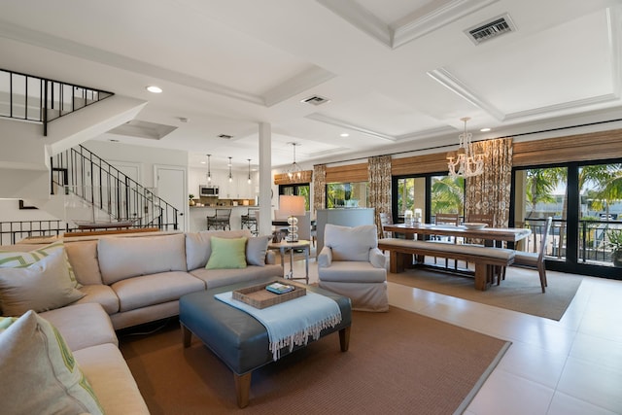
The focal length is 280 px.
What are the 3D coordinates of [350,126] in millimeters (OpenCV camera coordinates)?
(769, -1576, 5527)

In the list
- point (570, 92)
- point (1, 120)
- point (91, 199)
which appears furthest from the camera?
point (91, 199)

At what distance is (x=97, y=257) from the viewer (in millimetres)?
2861

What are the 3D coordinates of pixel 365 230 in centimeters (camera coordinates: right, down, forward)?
(73, 31, 375)

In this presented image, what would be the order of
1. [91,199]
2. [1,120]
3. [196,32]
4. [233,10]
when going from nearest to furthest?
[233,10]
[196,32]
[1,120]
[91,199]

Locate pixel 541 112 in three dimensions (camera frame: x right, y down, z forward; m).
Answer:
(3.76, -1.55, 4.61)

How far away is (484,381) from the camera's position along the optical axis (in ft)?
6.61

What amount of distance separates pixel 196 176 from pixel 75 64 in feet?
28.0

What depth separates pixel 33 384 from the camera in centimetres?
82

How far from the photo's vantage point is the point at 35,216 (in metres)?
5.68

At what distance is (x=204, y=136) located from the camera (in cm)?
594

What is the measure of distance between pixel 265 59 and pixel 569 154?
5183 mm

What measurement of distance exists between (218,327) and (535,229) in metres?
5.95

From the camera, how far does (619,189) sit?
4.48 m

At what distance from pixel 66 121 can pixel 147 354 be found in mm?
2996

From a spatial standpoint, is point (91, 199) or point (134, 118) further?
point (91, 199)

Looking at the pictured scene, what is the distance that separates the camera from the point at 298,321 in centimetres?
198

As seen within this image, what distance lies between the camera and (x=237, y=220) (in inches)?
408

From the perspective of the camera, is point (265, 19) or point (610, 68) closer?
point (265, 19)

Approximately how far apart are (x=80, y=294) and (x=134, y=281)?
18.5 inches

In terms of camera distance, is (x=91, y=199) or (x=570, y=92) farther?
(x=91, y=199)

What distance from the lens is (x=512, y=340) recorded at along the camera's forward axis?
8.48 feet

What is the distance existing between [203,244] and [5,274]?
5.43 feet
